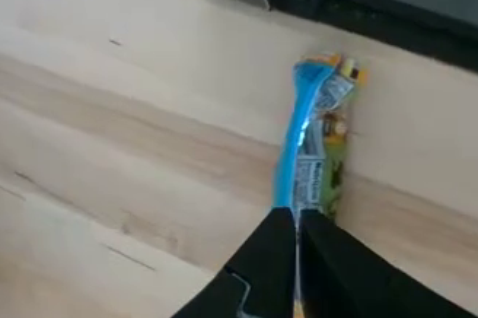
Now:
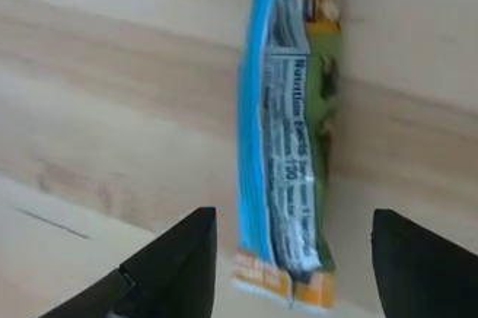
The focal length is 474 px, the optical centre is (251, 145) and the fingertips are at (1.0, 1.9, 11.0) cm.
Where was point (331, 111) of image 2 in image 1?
[337, 196]
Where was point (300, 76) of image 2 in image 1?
[318, 173]
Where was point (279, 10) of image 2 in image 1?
[307, 131]
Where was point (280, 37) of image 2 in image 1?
[307, 148]
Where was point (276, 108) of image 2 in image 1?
[301, 194]
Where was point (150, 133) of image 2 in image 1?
[209, 199]
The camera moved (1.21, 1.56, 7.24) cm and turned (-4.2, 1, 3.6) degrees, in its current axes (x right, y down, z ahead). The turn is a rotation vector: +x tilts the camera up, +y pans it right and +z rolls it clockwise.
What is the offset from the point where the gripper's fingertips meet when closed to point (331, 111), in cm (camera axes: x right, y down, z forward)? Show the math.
Match in image 1: (337, 196)
Lens distortion: small
Without the rotation = (337, 196) rotated by (4.2, -1, -3.6) degrees = (330, 156)
Shift in y = 156 − 111 = 45 px
Pixels from centre = 156 − 145 = 11 px
Depth = (focal length × move down − pixels from centre × move ahead) / shift = (474 × 1.56 − 11 × 7.24) / 45 = (739.44 − 79.64) / 45 = 659.8 / 45 = 14.7 cm
Right of the camera = (x − centre x) × depth / focal length = (331 − 251) × 14.7 / 474 = 2.5 cm
Down from the camera = (y − centre y) × depth / focal length = (111 − 145) × 14.7 / 474 = -1.1 cm
Offset = (right, down, depth) − fingertips = (2.5, -1.1, 14.7) − (1.0, 1.9, 11.0) = (1.5, -3.0, 3.7) cm
Between the fingers? no
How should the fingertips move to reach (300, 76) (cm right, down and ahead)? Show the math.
Match in image 1: (318, 173)
Lens distortion: small
Without the rotation = (318, 173) rotated by (4.2, -1, -3.6) degrees = (310, 134)
Shift in y = 134 − 76 = 58 px
Pixels from centre = 134 − 145 = -11 px
Depth = (focal length × move down − pixels from centre × move ahead) / shift = (474 × 1.56 − (-11) × 7.24) / 58 = (739.44 − (-79.64)) / 58 = 819.08 / 58 = 14.1 cm
Right of the camera = (x − centre x) × depth / focal length = (300 − 251) × 14.1 / 474 = 1.5 cm
Down from the camera = (y − centre y) × depth / focal length = (76 − 145) × 14.1 / 474 = -2.1 cm
Offset = (right, down, depth) − fingertips = (1.5, -2.1, 14.1) − (1.0, 1.9, 11.0) = (0.5, -4.0, 3.1) cm
Between the fingers? no
